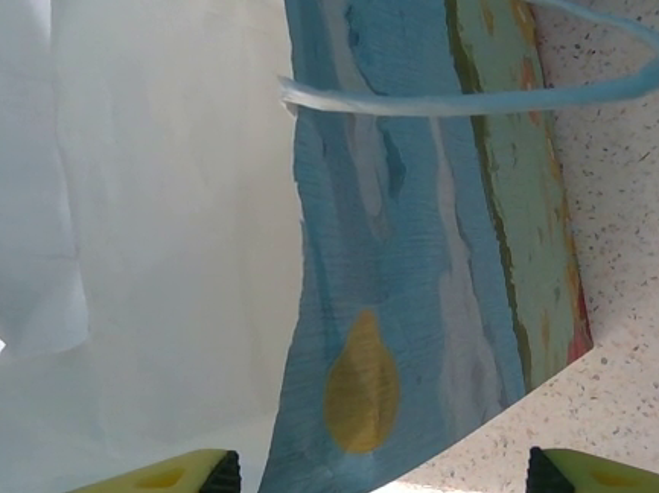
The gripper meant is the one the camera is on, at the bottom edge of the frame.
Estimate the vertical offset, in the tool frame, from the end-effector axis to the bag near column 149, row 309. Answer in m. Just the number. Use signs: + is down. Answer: 0.047
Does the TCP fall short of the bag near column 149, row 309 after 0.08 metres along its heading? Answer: yes
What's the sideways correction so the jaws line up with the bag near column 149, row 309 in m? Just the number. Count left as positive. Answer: 0.087
